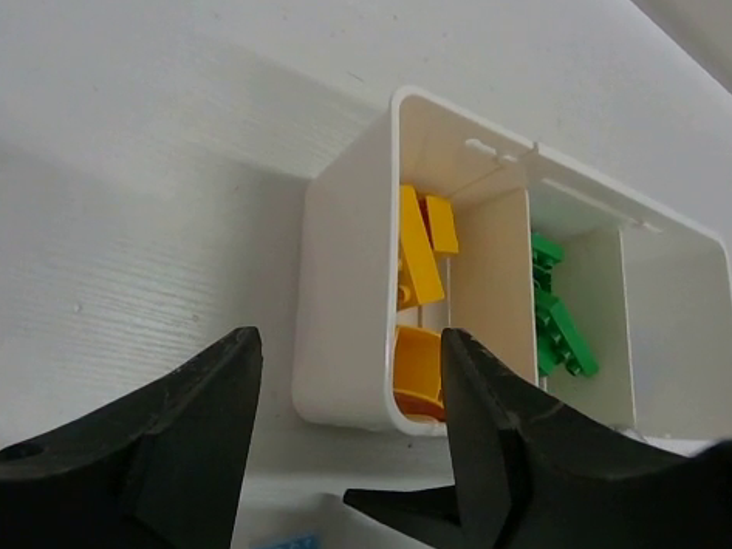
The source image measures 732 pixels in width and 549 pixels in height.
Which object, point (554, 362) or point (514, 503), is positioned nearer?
point (514, 503)

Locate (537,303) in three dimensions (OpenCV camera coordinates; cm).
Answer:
(9.6, 1.6, 33.4)

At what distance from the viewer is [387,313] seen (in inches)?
8.58

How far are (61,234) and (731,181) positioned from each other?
2.255 feet

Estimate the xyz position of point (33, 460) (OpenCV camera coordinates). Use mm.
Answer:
(-39, 22, 71)

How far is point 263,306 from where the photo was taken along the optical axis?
0.291 metres

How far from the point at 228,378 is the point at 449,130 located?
19.1 centimetres

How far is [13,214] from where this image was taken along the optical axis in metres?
0.237

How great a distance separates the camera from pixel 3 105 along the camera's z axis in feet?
0.797

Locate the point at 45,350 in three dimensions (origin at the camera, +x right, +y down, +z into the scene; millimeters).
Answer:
(-122, 29, 233)

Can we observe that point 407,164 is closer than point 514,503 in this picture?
No

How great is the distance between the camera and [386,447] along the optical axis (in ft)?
1.031

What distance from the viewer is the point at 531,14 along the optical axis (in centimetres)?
49.1

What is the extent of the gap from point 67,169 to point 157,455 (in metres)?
0.208

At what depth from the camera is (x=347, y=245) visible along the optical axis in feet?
0.853

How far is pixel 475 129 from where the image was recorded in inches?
10.81

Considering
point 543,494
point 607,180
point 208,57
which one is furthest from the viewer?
point 607,180

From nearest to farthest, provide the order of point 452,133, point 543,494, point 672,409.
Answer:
point 543,494 < point 452,133 < point 672,409

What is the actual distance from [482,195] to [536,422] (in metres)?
0.263

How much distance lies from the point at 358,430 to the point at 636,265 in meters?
0.253

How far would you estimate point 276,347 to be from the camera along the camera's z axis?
290 mm

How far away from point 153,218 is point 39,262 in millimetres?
50

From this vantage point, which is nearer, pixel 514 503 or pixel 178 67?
pixel 514 503
